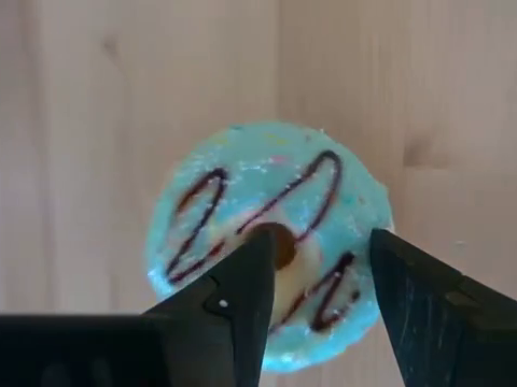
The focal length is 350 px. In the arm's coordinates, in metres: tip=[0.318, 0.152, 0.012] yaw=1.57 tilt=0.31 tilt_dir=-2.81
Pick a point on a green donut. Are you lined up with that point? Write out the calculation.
Green donut: at (269, 172)
Where the gripper would land: (327, 253)
Gap right in the image ≈ -0.018 m
Gap up in the image ≈ 0.025 m
Image right, in the arm's axes = (cos(yaw), sin(yaw)) = (cos(1.57), sin(1.57)) = (0.001, 1.000)
Image up, in the arm's axes = (-sin(yaw), cos(yaw)) = (-1.000, 0.001)
Move = gap right * image right + gap up * image up = -0.018 * (0.001, 1.000) + 0.025 * (-1.000, 0.001) = (-0.025, -0.018) m
Goal = tip + move = (0.318, 0.152) + (-0.025, -0.018) = (0.293, 0.134) m
Distance to move = sqrt((-0.025)^2 + (-0.018)^2) = 0.031 m
Lined up (within 0.02 m)? 0.031 >= 0.02, so no
